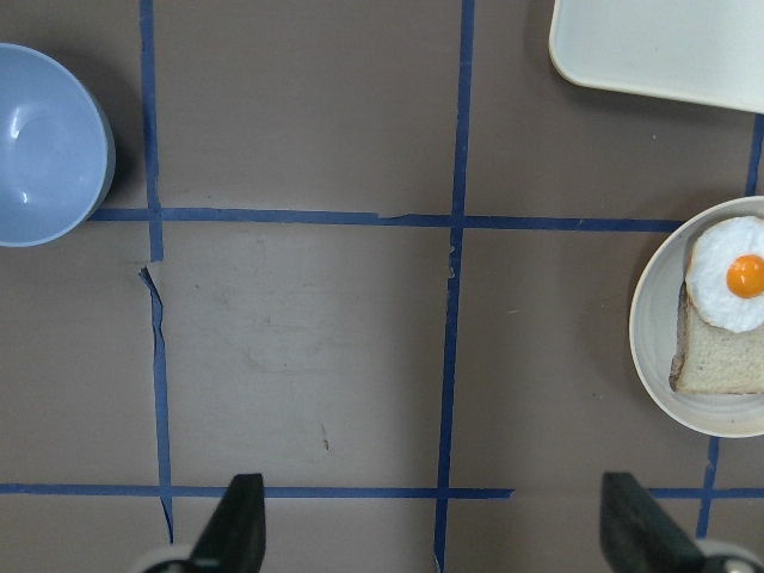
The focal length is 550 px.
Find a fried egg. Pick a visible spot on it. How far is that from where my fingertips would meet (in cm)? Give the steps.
Where the fingertips would meet: pixel (428, 487), depth ≈ 16.0 cm
Fried egg: pixel (725, 273), depth ≈ 43.4 cm
Ahead = object depth - fingertip depth = 43.4 - 16.0 = 27.4 cm
Right of the fingertips ≈ 25.5 cm
Down from the fingertips ≈ -6.9 cm
Total distance = √(ahead² + right² + down²) = √(27.4² + 25.5² + (-6.9)²) = 38.1 cm
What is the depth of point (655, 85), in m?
0.432
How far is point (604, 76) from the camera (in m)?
0.430
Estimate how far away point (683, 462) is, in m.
0.492
